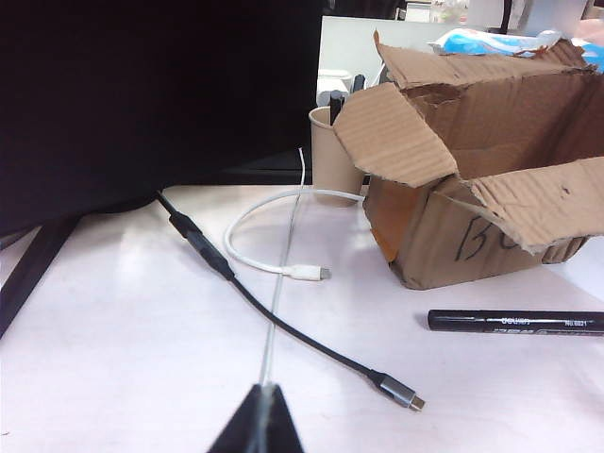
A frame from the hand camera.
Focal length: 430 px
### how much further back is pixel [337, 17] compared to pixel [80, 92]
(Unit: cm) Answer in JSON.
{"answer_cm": 30.7}

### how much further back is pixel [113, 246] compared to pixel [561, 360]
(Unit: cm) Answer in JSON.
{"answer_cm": 7.9}

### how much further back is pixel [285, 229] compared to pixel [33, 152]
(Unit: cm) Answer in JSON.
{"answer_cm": 13.8}

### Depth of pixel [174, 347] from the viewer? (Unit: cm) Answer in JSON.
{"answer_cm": 29.3}

